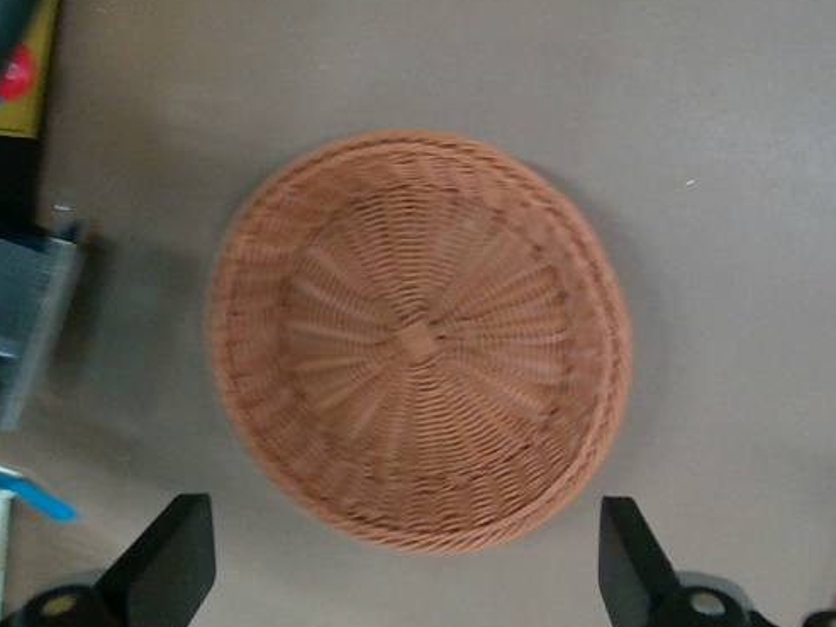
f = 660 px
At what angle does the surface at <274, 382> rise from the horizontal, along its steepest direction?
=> 51 degrees
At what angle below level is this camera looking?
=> 70 degrees
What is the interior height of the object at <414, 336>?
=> 0.043 meters
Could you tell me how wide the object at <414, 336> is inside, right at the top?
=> 0.276 meters
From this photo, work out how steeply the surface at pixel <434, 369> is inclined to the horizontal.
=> 2 degrees
